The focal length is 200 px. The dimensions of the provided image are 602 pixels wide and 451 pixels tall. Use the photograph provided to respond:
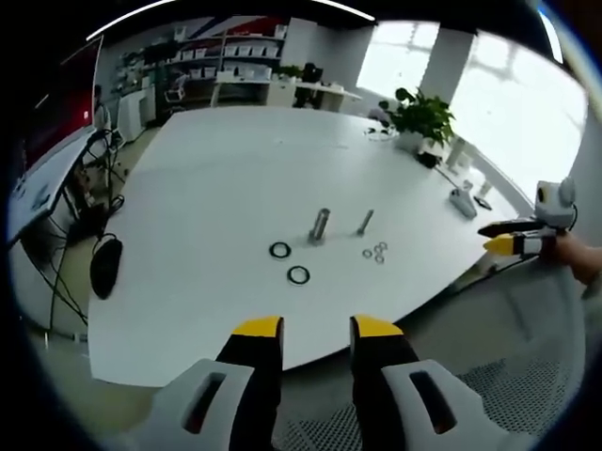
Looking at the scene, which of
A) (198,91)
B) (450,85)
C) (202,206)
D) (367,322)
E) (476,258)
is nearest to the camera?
(367,322)

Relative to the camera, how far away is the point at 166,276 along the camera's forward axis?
236 mm

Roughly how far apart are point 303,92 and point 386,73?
1.719 metres

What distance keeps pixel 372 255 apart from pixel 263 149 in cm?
43.9

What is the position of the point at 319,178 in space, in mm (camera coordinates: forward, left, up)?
(505, -14, 133)

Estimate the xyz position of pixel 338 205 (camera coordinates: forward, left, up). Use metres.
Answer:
(0.440, -0.054, 0.053)

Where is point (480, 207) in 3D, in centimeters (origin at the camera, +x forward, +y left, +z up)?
(73.3, -82.7, 11.0)

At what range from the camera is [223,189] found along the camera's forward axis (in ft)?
1.303

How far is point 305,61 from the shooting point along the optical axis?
3867mm

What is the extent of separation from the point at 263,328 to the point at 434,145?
1.195m

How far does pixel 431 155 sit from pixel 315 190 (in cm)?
75.7

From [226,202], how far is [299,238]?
16.8 cm

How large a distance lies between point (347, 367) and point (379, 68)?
14.785ft

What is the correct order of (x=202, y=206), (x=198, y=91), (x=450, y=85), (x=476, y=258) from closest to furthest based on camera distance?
1. (x=202, y=206)
2. (x=476, y=258)
3. (x=450, y=85)
4. (x=198, y=91)

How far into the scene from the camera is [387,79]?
2.841m

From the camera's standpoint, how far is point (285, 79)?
2.717 meters

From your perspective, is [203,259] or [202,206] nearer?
[203,259]

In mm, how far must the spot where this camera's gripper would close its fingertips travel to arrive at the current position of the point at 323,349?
147

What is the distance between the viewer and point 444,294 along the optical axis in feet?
1.083

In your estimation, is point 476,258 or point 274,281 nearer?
point 274,281

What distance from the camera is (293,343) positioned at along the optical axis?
224mm

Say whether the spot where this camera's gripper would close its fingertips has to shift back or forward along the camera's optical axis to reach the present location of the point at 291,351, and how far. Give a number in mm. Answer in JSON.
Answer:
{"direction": "forward", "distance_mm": 91}

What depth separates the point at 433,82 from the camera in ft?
6.080

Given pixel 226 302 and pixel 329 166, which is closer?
pixel 226 302

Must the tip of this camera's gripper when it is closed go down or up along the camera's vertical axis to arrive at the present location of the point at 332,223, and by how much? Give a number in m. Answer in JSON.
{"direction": "up", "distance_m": 0.063}

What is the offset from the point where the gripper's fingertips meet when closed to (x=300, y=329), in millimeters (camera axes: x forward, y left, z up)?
(115, 15, -82)

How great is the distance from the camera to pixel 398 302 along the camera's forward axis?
29.7 centimetres
